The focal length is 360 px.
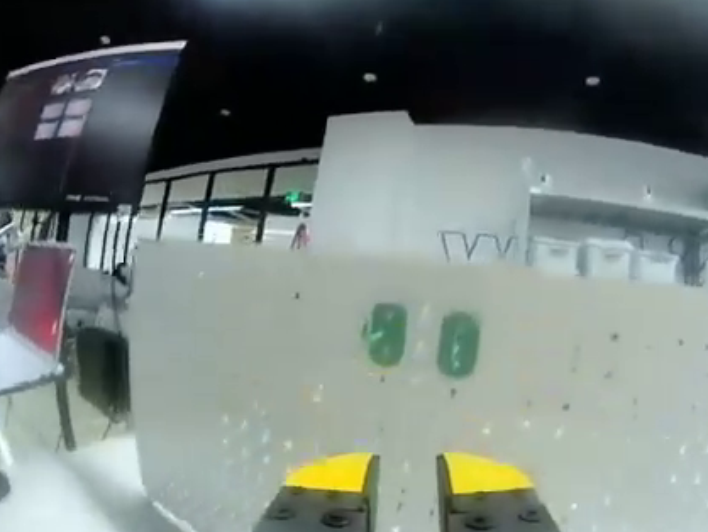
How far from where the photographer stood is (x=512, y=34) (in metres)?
1.77

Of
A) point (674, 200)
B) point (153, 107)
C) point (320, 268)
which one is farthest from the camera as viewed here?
point (674, 200)

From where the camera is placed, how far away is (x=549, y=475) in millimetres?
185

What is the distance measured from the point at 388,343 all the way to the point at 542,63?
2521 mm

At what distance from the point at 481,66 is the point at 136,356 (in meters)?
2.60

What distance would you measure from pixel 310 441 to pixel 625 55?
261.1 cm

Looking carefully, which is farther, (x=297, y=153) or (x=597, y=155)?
(x=297, y=153)

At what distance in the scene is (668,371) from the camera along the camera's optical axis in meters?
0.16

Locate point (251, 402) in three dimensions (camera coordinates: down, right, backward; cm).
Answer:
(11.8, -9.3, -29.2)

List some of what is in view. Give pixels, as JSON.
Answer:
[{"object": "laptop", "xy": [9, 353]}, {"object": "dark wall screen", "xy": [77, 124]}]

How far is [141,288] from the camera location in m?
0.38

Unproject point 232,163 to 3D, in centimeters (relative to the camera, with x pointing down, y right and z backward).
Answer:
(-137.2, -164.7, -449.0)

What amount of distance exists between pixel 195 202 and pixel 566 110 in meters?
4.65

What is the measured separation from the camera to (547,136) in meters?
2.46

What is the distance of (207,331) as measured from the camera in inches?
12.66

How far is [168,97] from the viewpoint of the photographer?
55.1 centimetres

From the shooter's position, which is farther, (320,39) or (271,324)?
(320,39)

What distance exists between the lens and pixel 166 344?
0.35 meters
